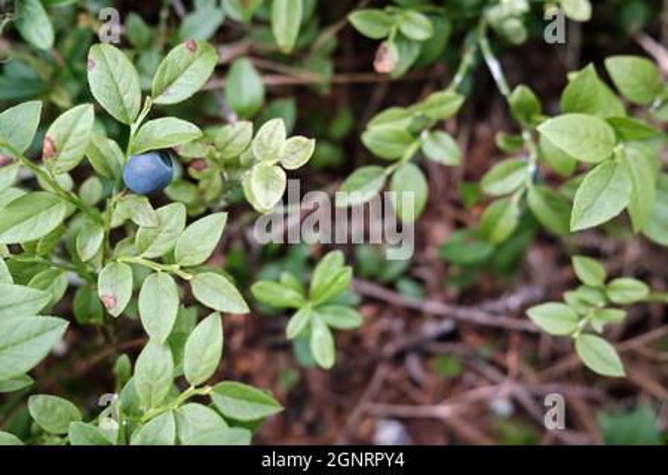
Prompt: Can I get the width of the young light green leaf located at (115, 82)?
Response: approximately 0.3 inches

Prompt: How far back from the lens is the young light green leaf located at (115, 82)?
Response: approximately 7.4 inches

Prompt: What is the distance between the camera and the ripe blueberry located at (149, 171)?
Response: approximately 7.3 inches

